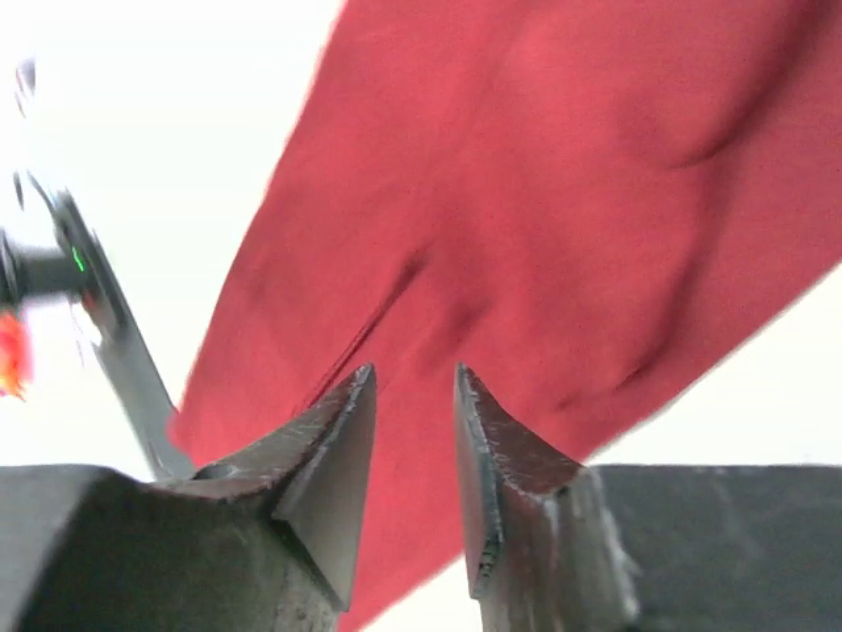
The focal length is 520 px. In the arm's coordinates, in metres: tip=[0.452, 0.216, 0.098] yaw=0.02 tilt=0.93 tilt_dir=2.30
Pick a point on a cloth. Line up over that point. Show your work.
Cloth: pixel (566, 198)
Spot straight below the gripper: (540, 330)
Offset right in the image ≈ 0.008 m
Offset up in the image ≈ 0.050 m
Image right, in the arm's axes = (cos(yaw), sin(yaw)) = (cos(0.02), sin(0.02)) = (1.000, 0.020)
Image up, in the arm's axes = (-sin(yaw), cos(yaw)) = (-0.020, 1.000)
Move = offset right × image right + offset up × image up = 0.008 × (1.000, 0.020) + 0.050 × (-0.020, 1.000) = (0.007, 0.050) m
Target = tip + move = (0.452, 0.216) + (0.007, 0.050) = (0.459, 0.266) m
Distance to move = √(0.007² + 0.050²) = 0.050 m
Lined up already (within 0.02 m)? 0.050 ≥ 0.02, so no
